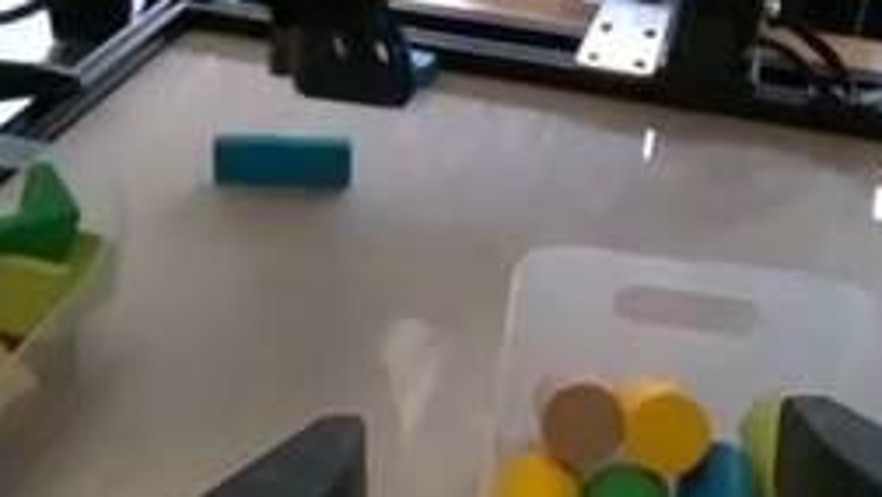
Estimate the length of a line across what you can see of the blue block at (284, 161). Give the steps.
Real size: about 7.5 cm
Opposite edges: (215, 161), (351, 161)
Size in the image = 351 - 215 = 136 px
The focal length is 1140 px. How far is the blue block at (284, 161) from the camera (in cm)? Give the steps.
Distance = focal length * real size / size in the image = 1140 * 7.5 / 136 = 62.9 cm
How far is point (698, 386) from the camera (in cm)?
44.6
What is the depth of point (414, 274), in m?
0.56
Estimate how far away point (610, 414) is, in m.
0.40
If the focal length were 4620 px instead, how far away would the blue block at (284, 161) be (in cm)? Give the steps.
Distance = focal length * real size / size in the image = 4620 * 7.5 / 136 = 254.8 cm
